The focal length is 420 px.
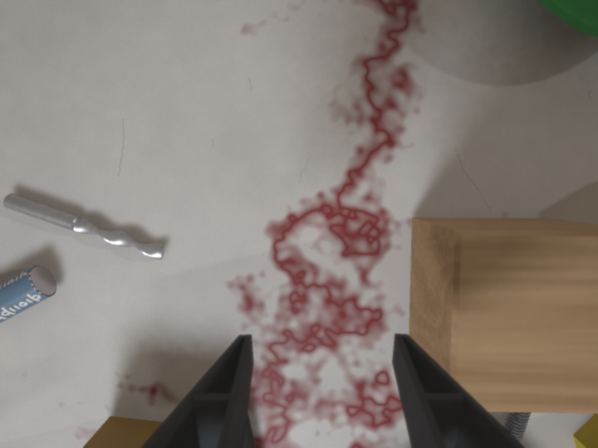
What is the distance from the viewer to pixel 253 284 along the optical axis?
0.178 metres

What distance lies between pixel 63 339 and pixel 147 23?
0.137 meters

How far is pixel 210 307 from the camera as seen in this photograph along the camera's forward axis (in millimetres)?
179

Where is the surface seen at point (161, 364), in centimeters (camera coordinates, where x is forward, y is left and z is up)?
(18.2, 5.9, -6.1)

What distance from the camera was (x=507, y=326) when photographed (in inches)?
4.77

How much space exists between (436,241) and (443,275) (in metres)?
0.013

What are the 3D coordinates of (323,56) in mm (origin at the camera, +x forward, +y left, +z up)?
(169, -10, 67)

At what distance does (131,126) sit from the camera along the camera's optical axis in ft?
0.568

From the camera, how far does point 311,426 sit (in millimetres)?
182

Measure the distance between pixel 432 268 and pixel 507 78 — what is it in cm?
8.6

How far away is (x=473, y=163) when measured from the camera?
0.171 m

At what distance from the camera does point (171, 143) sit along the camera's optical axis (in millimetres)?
173

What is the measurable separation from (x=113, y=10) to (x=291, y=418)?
0.185 meters

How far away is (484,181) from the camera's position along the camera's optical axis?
0.171 metres
